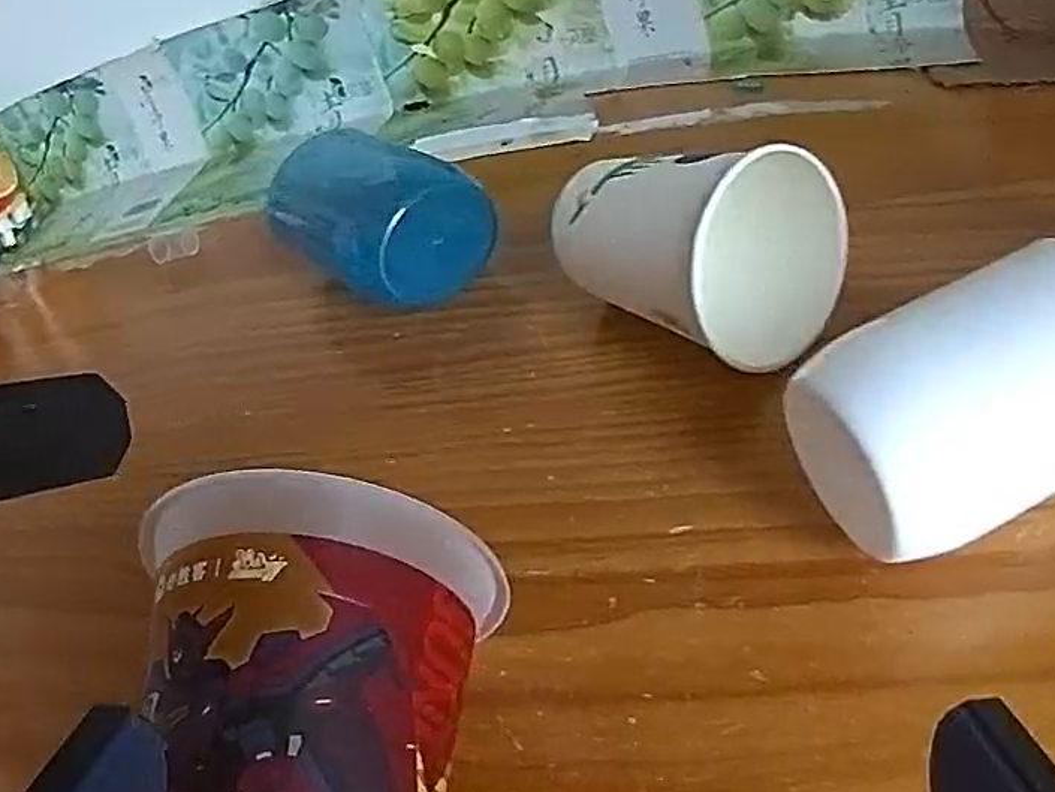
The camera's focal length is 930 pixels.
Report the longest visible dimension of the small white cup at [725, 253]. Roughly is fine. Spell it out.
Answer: four inches
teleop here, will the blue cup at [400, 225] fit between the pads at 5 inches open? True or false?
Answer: true
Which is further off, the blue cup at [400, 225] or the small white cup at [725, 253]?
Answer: the blue cup
